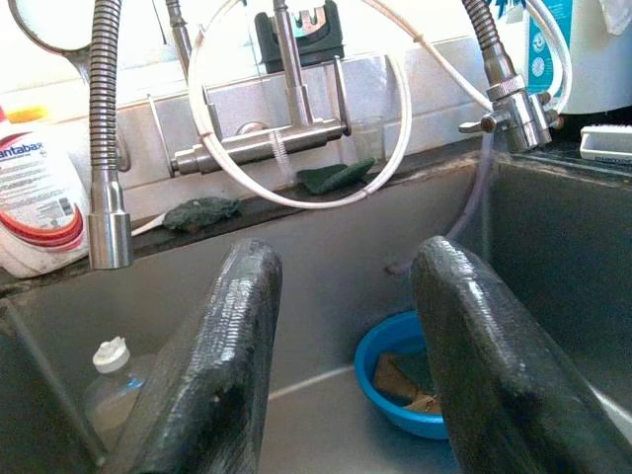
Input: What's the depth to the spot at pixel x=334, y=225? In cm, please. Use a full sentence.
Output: The distance between the lens and the spot at pixel x=334, y=225 is 41.3 centimeters.
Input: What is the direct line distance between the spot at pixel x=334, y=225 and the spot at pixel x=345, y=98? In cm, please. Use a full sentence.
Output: Between the spot at pixel x=334, y=225 and the spot at pixel x=345, y=98, the distance is 13.4 centimeters.
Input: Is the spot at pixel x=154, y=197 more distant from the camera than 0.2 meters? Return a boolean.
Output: True
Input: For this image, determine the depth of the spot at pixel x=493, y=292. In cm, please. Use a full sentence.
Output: The camera is separated from the spot at pixel x=493, y=292 by 7.0 centimeters.
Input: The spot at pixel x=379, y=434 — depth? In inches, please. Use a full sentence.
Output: The camera is separated from the spot at pixel x=379, y=434 by 15.2 inches.
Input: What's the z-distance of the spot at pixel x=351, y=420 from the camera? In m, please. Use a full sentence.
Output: The camera sees the spot at pixel x=351, y=420 at a depth of 0.407 meters.
